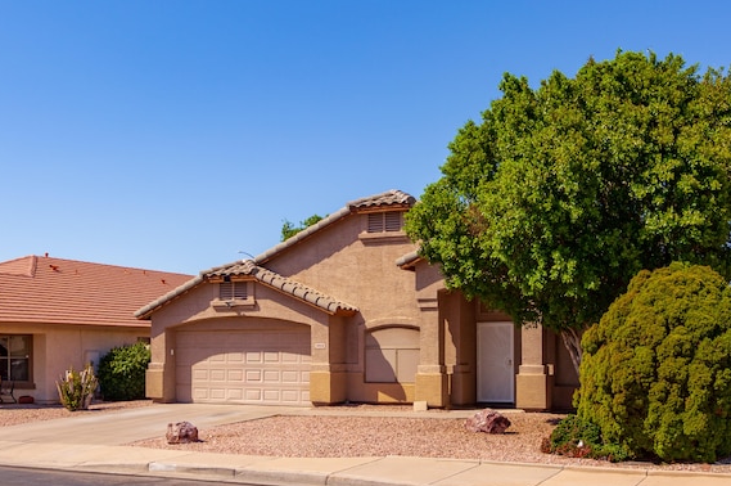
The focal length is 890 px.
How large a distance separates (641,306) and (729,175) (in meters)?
2.92

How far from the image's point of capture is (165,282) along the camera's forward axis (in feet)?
128

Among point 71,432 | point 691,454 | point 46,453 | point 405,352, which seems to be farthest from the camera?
point 405,352

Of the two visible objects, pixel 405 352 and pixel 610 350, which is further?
pixel 405 352

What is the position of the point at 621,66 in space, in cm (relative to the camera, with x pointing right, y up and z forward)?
(488, 337, 1709)

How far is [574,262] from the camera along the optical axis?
1538cm

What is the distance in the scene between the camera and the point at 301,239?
2755cm

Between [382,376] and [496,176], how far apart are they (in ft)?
32.2

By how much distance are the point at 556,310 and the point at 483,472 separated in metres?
3.99

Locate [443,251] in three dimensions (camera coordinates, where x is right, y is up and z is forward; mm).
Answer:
(1542, -165, 17570)

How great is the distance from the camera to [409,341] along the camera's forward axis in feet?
82.8

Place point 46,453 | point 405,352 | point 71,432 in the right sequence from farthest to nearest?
point 405,352
point 71,432
point 46,453

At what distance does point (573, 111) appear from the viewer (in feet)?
53.5

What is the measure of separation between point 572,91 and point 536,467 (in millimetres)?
7287

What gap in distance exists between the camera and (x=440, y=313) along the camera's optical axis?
77.5 feet

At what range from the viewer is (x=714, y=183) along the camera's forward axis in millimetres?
14906

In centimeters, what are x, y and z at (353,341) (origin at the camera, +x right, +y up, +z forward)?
(-34, -285, 2590)

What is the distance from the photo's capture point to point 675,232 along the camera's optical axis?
605 inches

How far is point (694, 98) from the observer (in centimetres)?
1676

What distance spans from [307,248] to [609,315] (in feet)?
45.0

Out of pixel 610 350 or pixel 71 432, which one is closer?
pixel 610 350

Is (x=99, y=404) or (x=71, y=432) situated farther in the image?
(x=99, y=404)

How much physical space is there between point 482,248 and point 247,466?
593 cm
